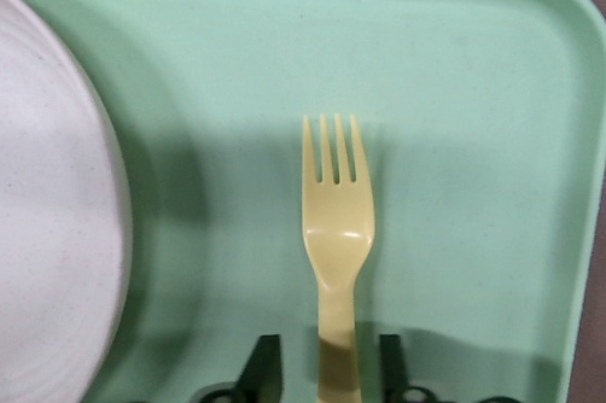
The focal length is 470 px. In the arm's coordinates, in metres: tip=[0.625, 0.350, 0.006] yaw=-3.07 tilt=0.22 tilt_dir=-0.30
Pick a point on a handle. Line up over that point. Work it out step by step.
Handle: pixel (338, 354)
Spot straight below the gripper: (329, 362)
Offset right in the picture ≈ 0.008 m
Offset up in the picture ≈ 0.008 m
Picture right, in the arm's axes = (cos(yaw), sin(yaw)) = (cos(-3.07), sin(-3.07)) = (-0.997, -0.072)
Picture up, in the arm's axes = (-sin(yaw), cos(yaw)) = (0.072, -0.997)
Move = offset right × picture right + offset up × picture up = 0.008 × (-0.997, -0.072) + 0.008 × (0.072, -0.997) = (-0.007, -0.009) m
Goal = tip + move = (0.625, 0.350) + (-0.007, -0.009) = (0.618, 0.341) m
Distance to move = √((-0.007)² + (-0.009)²) = 0.011 m
Lined up before the move (within 0.02 m)? 0.011 < 0.02, so yes
